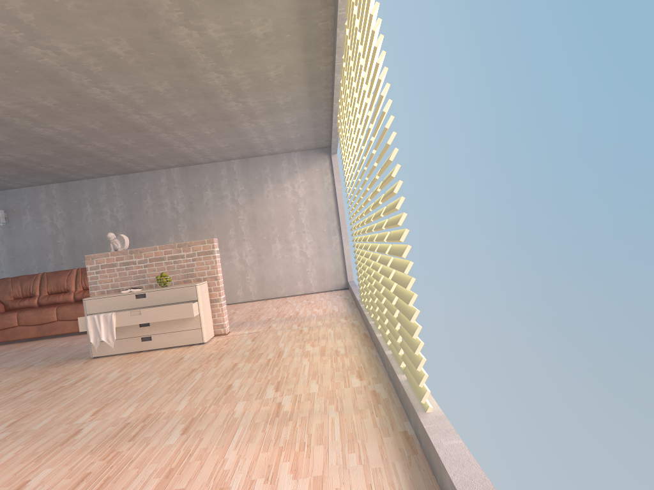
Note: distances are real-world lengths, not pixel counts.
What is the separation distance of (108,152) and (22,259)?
3.36 meters

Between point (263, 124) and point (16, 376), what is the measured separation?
403cm

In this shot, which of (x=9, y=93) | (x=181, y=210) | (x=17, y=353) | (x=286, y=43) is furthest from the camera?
(x=181, y=210)

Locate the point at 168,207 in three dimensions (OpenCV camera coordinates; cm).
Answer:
(-274, -66, 977)

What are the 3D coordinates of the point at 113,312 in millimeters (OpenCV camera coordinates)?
(-2056, 655, 5451)

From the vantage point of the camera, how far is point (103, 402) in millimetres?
3743

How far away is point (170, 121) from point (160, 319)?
240 cm

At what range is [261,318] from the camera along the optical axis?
23.8 feet

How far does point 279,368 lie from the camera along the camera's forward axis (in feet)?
13.4

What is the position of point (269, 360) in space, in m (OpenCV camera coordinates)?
(-0.45, 0.90, 4.43)

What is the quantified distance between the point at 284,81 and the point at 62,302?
5.35 meters

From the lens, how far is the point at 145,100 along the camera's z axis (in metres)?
5.56

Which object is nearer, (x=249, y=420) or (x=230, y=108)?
(x=249, y=420)

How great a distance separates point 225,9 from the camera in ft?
12.3

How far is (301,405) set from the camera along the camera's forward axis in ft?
10.0

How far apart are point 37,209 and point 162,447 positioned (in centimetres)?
841

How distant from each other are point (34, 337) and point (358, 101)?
6756 mm

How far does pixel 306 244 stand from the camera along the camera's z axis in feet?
32.1

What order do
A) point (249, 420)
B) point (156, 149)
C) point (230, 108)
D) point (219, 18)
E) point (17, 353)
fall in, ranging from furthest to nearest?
1. point (156, 149)
2. point (17, 353)
3. point (230, 108)
4. point (219, 18)
5. point (249, 420)

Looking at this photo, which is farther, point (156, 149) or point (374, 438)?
point (156, 149)

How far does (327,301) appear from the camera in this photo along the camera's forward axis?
324 inches

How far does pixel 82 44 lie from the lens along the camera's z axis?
4.00m

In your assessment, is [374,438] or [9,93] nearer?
[374,438]
